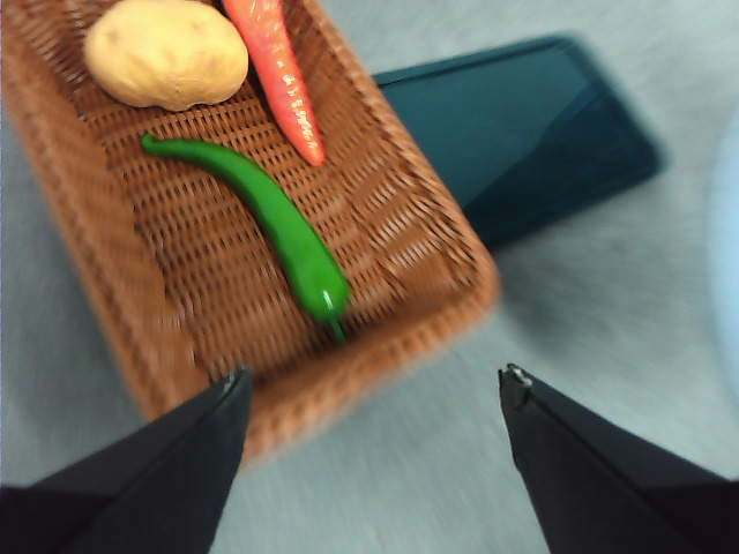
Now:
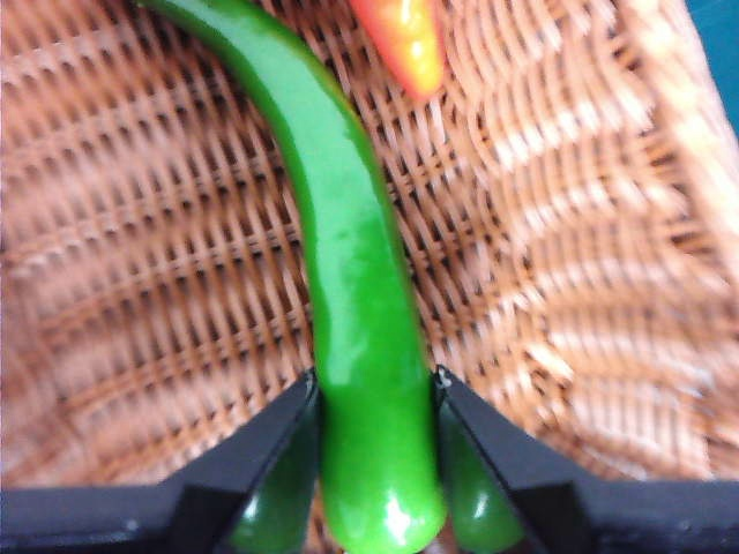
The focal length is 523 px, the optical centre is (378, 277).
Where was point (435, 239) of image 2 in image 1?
[331, 224]
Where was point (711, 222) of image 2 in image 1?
[426, 180]
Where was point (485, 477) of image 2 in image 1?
on the gripper
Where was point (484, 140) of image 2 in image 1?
[345, 180]
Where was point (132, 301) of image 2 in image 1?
[192, 257]
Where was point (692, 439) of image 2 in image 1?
[446, 268]
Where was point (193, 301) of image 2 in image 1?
[221, 255]
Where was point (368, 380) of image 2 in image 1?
[310, 244]
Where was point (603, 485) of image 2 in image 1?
on the gripper
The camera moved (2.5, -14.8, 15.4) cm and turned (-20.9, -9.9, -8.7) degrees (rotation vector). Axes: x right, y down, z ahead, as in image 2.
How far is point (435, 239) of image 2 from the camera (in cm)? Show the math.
Match in image 1: (331, 224)
Lens distortion: small
Without the rotation = (331, 224) rotated by (20.9, 9.9, 8.7) degrees = (448, 14)
Parallax in y = 14 - 239 = -225 px
Pixels from centre = 14 - 277 = -263 px
Depth = (focal length * move down - pixels from centre * move ahead) / parallax = (523 * (-14.8) - (-263) * 15.4) / (-225) = (-7740.4 - (-4050.2)) / (-225) = -3690.2 / (-225) = 16.4 cm
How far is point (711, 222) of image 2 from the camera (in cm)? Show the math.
Match in image 1: (426, 180)
Lens distortion: small
Without the rotation = (426, 180) rotated by (20.9, 9.9, 8.7) degrees = (569, -32)
Parallax in y = -32 - 222 = -254 px
Pixels from centre = -32 - 277 = -309 px
Depth = (focal length * move down - pixels from centre * move ahead) / parallax = (523 * (-14.8) - (-309) * 15.4) / (-254) = (-7740.4 - (-4758.6)) / (-254) = -2981.8 / (-254) = 11.7 cm
